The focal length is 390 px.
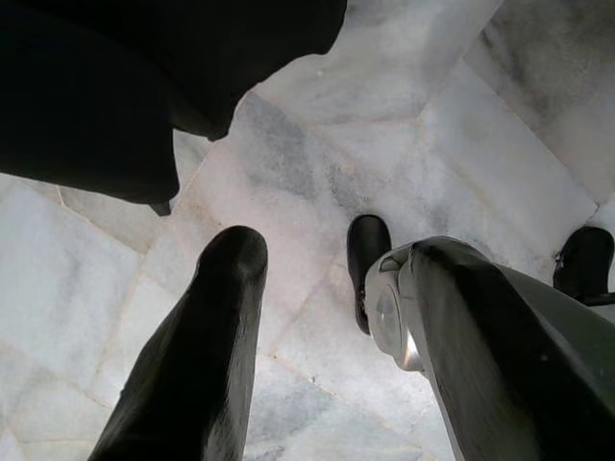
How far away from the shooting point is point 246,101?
0.626 m

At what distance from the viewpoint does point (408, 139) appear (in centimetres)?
61.5

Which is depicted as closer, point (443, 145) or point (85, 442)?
point (443, 145)

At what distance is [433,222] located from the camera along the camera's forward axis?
0.625 m

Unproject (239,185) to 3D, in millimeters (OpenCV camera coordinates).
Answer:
(-117, -75, 642)

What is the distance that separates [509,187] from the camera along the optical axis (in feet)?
2.005

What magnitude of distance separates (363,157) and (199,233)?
0.983ft

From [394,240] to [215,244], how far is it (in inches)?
22.11

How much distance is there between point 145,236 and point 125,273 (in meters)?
0.076

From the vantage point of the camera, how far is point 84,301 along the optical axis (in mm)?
689

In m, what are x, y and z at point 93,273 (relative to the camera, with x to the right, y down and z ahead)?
(-0.381, 0.073, 0.681)

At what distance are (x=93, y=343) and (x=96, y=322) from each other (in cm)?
4.0

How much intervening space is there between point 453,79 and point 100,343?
74.6cm

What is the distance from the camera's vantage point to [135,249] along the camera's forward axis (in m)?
0.669

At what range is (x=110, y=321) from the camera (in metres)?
0.688

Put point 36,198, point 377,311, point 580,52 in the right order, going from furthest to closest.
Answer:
point 36,198 > point 580,52 > point 377,311

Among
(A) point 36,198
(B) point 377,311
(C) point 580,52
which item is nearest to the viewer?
(B) point 377,311

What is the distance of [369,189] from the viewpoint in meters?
0.627

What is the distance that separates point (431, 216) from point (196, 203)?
38.6cm

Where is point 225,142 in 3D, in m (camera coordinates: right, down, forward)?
(-0.140, -0.145, 0.635)

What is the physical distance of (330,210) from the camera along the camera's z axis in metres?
0.635
